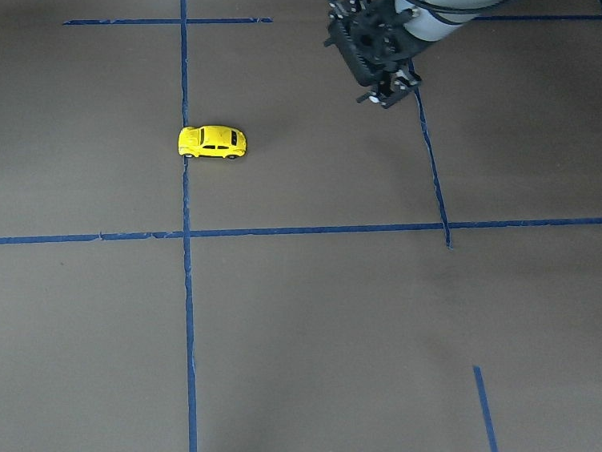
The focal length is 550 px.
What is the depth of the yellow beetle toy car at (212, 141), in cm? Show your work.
Edges: (177, 141), (246, 141)
Actual span ≈ 10.9 cm
Span in the image = 246 − 177 = 69 px
Distance = focal length × actual span ÷ span in the image = 550 × 10.9 ÷ 69 = 86.9 cm
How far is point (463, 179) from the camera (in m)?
0.889
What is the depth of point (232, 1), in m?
1.018
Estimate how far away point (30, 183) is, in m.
0.852
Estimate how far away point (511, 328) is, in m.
0.795
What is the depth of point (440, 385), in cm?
75.5
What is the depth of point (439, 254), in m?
0.840
